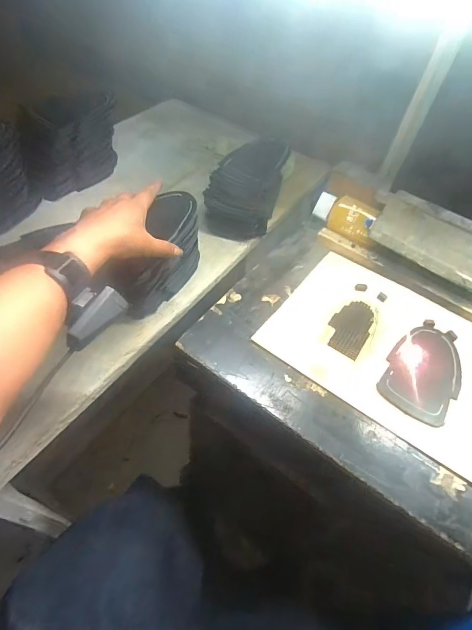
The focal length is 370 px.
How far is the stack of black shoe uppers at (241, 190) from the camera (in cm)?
69.4
